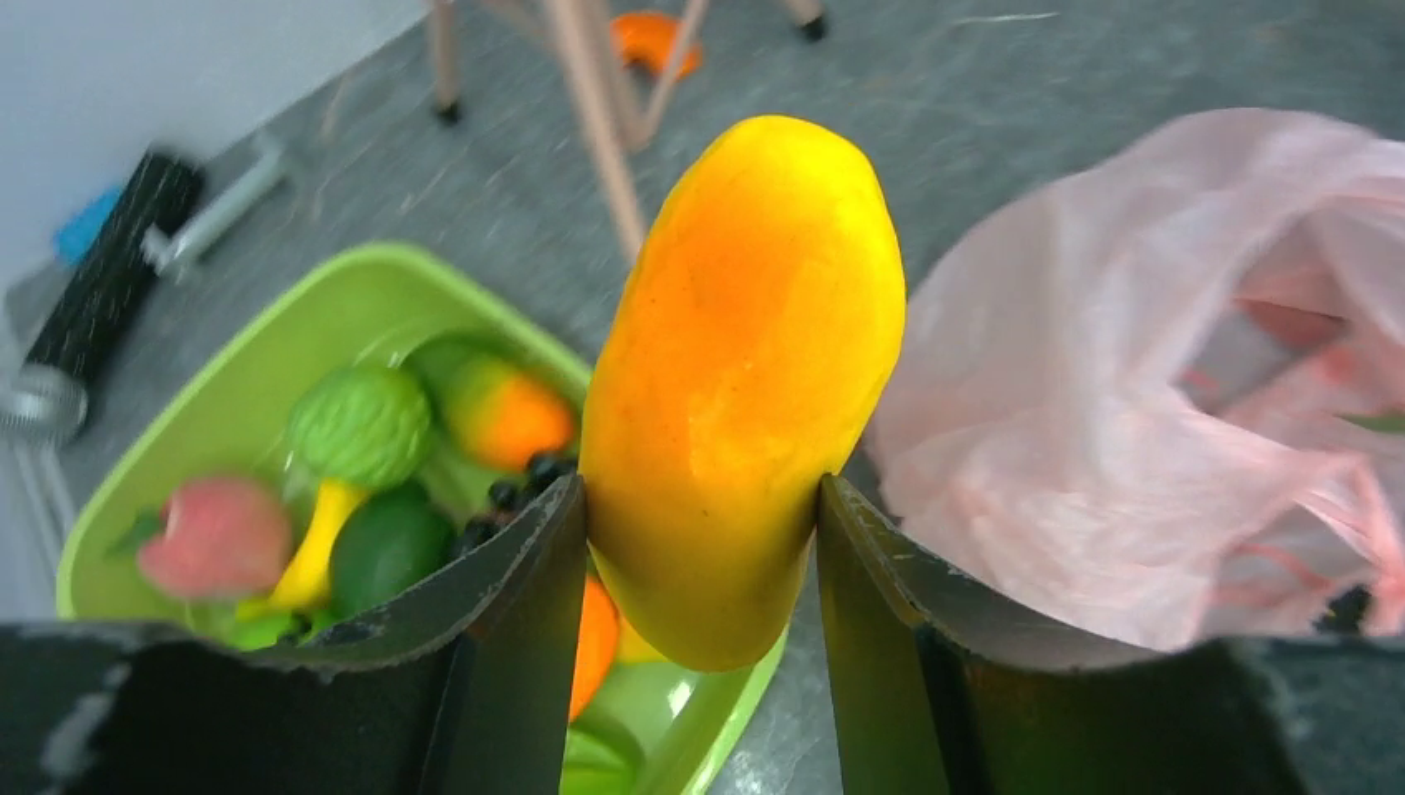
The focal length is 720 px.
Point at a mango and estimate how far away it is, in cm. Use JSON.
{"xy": [746, 365], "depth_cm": 12.3}
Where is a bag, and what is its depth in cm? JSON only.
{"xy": [1144, 398], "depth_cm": 25.4}
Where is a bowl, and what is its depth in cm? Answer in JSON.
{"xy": [357, 298], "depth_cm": 44.3}
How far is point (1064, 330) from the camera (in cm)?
27.5
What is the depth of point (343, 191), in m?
0.531
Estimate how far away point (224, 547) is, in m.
0.393
